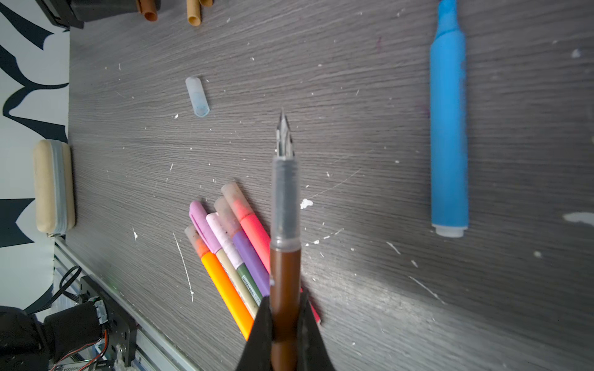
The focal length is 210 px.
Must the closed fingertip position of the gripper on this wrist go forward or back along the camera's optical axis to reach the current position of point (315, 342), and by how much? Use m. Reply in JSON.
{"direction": "back", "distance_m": 0.028}

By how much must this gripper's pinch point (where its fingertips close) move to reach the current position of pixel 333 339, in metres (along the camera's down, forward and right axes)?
(0.053, 0.057, 0.036)

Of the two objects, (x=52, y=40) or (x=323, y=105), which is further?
(x=52, y=40)

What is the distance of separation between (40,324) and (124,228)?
155 mm

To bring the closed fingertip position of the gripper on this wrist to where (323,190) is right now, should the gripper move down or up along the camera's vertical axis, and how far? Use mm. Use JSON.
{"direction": "up", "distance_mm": 48}

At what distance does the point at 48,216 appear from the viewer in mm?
405

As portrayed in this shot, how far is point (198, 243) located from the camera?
0.693ft

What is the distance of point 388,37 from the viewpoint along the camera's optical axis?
0.132m

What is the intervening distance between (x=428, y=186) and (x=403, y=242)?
0.113 feet

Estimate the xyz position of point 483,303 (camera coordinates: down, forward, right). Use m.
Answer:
(0.057, 0.109, 0.105)

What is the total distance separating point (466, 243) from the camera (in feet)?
0.371

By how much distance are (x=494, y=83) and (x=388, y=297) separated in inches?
4.97

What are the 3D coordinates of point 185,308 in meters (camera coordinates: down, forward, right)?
(0.132, 0.244, -0.116)

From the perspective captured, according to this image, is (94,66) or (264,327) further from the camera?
(94,66)

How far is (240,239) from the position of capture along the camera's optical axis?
0.179 m

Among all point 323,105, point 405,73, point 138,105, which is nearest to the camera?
point 405,73

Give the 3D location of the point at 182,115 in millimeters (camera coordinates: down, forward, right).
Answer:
(-79, 243, -119)

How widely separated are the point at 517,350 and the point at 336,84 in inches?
6.75

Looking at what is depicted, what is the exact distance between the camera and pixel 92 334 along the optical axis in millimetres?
313

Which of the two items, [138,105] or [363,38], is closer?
[363,38]

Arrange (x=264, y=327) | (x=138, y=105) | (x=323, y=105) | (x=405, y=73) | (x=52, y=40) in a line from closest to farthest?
(x=264, y=327) → (x=405, y=73) → (x=323, y=105) → (x=138, y=105) → (x=52, y=40)

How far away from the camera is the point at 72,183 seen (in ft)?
1.440

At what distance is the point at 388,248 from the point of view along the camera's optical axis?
0.132 meters

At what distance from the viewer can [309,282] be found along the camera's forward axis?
0.160 m

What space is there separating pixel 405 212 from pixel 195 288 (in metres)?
0.224

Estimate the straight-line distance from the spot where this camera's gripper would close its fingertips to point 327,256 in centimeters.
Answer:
6.7

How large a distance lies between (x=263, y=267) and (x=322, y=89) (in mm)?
138
